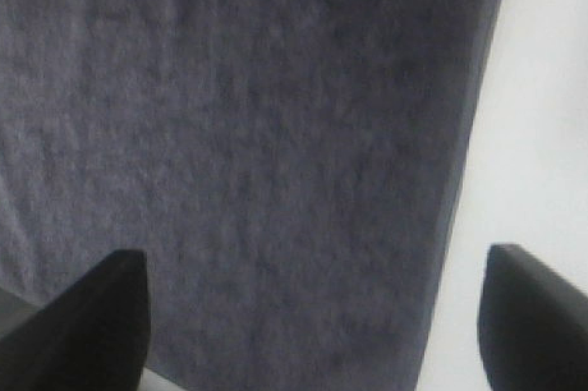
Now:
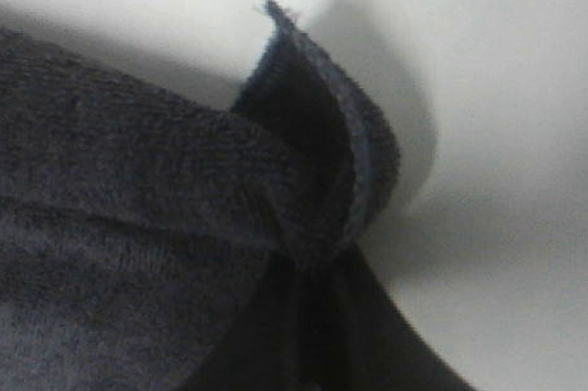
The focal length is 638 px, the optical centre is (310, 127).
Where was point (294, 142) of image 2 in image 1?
out of view
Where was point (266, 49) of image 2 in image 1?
out of view
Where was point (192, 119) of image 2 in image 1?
out of view
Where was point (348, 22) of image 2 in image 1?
out of view
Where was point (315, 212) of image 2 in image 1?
out of view
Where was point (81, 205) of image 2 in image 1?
out of view
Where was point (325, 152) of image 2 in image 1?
out of view
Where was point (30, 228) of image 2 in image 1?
out of view
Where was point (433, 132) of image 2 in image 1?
out of view
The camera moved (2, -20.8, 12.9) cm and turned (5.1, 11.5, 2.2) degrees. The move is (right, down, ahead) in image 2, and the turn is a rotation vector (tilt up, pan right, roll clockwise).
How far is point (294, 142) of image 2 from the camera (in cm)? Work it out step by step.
In image 1: out of view, so can't triangulate
Estimated depth ≈ 13.0 cm
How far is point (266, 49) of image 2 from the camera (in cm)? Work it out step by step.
In image 1: out of view, so can't triangulate
Estimated depth ≈ 13.0 cm
